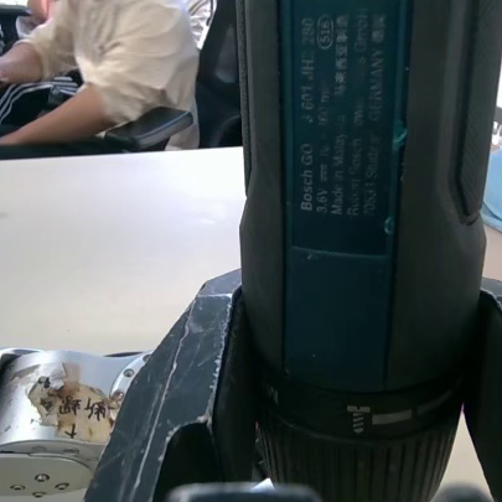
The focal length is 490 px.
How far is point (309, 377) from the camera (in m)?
0.071
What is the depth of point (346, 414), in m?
0.072
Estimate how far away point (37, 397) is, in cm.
19.7
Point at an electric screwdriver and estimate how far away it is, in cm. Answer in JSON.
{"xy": [369, 97], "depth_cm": 5.8}
